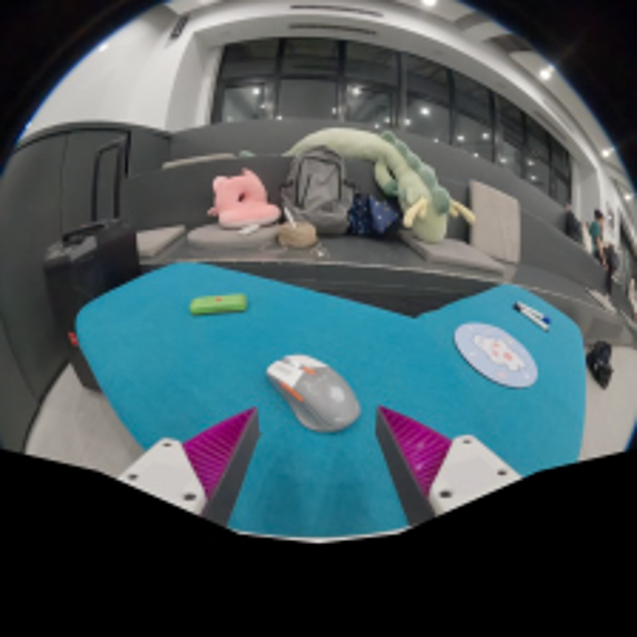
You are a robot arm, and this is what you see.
### Estimate depth: the teal desk mat near (172, 356).
A. 32.7 cm
B. 62.3 cm
C. 118.7 cm
A

### Under 170 cm from the camera, the pink plush near (243, 194)?
A. Yes
B. No
A

### By what amount is the green plush near (399, 177) deeper than the spot at (300, 464)?
A. 81.2 cm
B. 175.8 cm
C. 37.5 cm
A

### Which is the far one, the spot at (265, 206) or the grey computer mouse near (314, 391)?
A. the spot at (265, 206)
B. the grey computer mouse near (314, 391)
A

### Can you tell how far the spot at (160, 228) is from the camera?
A. 233.7 cm
B. 113.5 cm
C. 55.1 cm
B

